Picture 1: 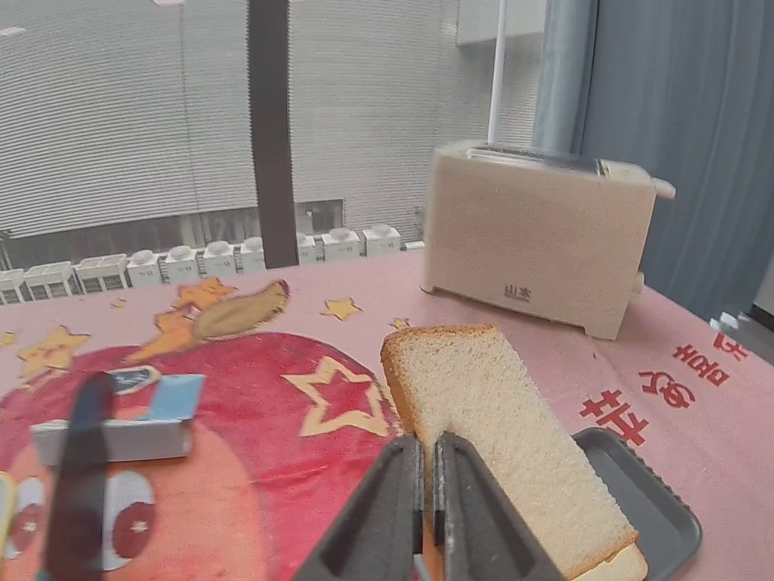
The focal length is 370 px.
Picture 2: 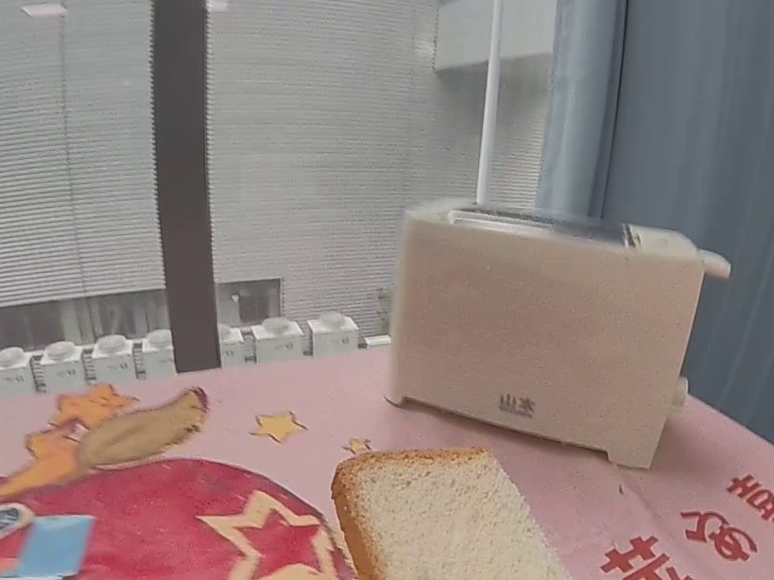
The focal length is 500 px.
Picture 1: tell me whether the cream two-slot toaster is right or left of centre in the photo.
Right.
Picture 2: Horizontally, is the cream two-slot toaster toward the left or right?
Right.
